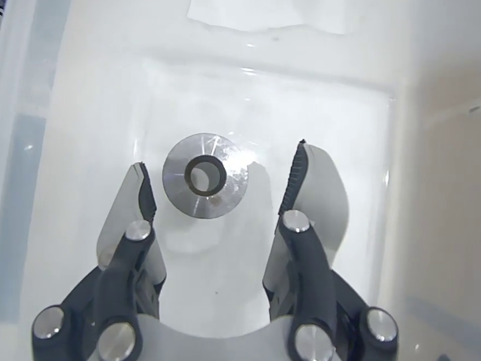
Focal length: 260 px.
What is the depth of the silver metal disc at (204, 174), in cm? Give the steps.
Physical size ≈ 3.7 cm
Edges: (201, 218), (208, 133)
Apparent size = √((208 − 201)² + (218 − 133)²) = 85 px
Depth = focal length × physical size / apparent size = 260 × 3.7 / 85 = 11.3 cm
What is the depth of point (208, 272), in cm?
16.3
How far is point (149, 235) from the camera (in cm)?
8.7
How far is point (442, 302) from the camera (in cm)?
12.4
